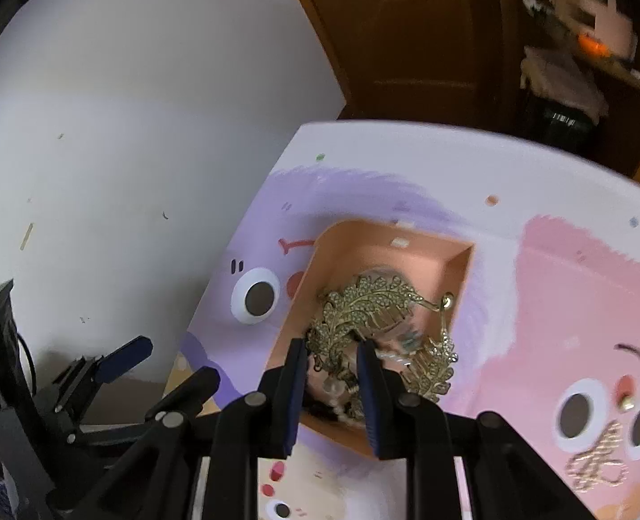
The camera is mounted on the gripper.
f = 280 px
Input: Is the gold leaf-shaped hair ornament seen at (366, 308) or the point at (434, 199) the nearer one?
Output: the gold leaf-shaped hair ornament seen at (366, 308)
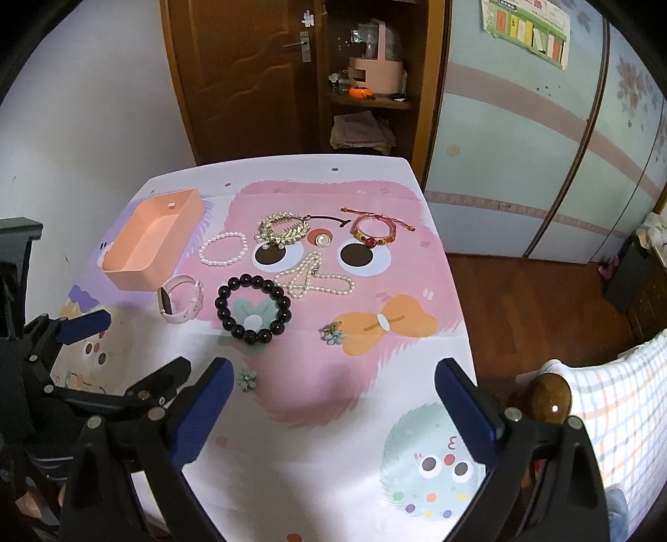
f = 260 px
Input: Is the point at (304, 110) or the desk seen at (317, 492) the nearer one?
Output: the desk seen at (317, 492)
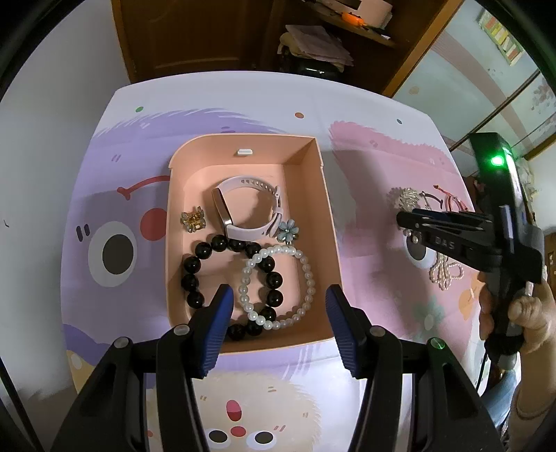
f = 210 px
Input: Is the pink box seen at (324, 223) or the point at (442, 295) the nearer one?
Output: the pink box seen at (324, 223)
